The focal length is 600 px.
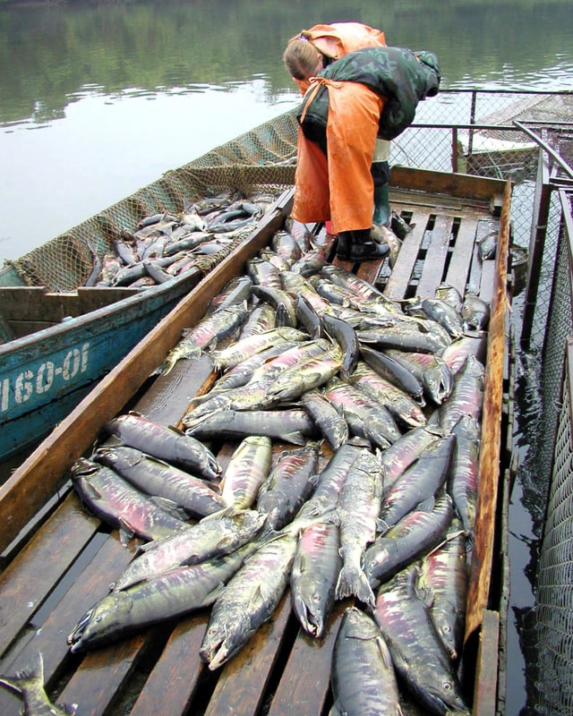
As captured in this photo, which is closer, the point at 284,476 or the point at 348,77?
the point at 284,476

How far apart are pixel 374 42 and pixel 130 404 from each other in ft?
14.9

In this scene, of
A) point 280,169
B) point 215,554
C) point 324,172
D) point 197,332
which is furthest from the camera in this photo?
point 280,169

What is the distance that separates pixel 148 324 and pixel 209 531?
3643 millimetres

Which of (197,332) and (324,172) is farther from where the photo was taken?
(324,172)

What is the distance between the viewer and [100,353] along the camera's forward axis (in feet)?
18.7

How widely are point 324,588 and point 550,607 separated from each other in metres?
1.70

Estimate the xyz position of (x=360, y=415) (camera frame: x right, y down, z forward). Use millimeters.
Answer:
(464, 363, 3754)

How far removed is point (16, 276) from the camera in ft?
24.0

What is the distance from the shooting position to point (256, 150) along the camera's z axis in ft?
40.5

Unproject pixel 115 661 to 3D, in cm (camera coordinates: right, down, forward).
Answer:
(-73, 130, 255)

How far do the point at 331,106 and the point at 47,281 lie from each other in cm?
434

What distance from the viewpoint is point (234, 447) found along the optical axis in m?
3.74

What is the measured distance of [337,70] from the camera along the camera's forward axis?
552 centimetres

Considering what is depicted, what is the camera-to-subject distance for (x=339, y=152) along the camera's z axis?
214 inches

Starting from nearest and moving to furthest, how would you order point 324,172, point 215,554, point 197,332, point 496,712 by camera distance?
1. point 496,712
2. point 215,554
3. point 197,332
4. point 324,172

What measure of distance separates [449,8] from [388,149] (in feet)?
136

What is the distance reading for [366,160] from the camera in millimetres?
5535

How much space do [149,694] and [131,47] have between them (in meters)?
38.3

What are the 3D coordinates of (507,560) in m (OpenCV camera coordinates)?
(1.01, 0.93, 2.73)

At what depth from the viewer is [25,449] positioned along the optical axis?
5270mm

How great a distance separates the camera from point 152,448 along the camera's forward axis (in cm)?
357

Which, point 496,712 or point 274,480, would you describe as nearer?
point 496,712
